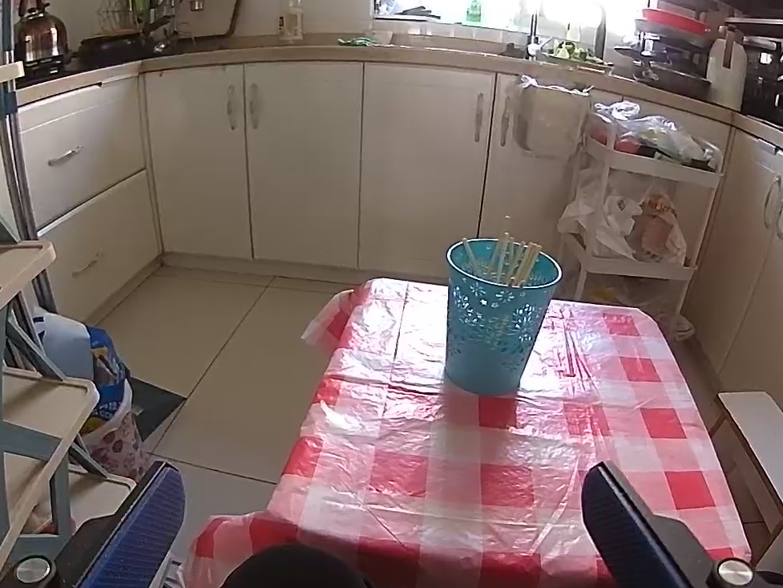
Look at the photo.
the blue perforated basket length (m): 0.204
the blue perforated basket @ (501, 320) distance from the red-and-white checked cloth @ (465, 488) (m): 0.194
the blue perforated basket grip opening (m): 0.119
the blue perforated basket distance to camera (m): 0.555
